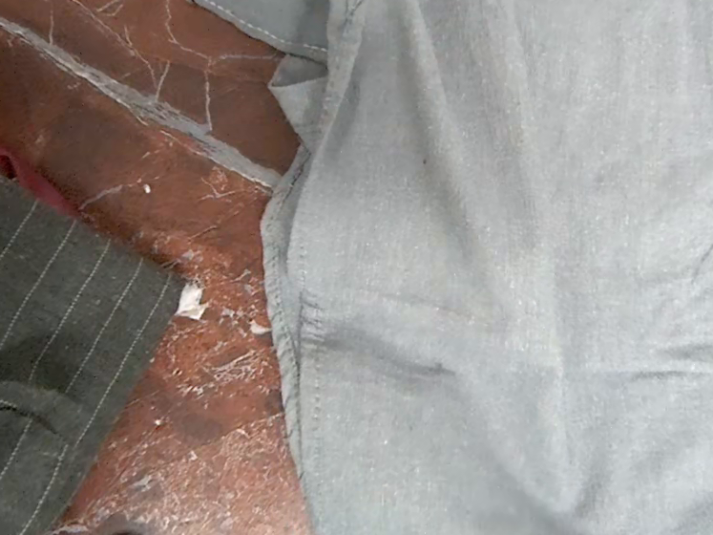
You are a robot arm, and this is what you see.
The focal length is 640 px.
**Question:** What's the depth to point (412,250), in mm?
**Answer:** 245 mm.

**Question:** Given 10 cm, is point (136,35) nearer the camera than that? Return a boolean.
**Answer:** False

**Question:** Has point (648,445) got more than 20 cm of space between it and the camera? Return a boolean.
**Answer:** True

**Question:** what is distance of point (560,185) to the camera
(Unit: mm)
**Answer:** 251 mm.

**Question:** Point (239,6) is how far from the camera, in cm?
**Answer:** 24.6 cm.

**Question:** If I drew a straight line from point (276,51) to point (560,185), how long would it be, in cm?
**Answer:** 12.2 cm.

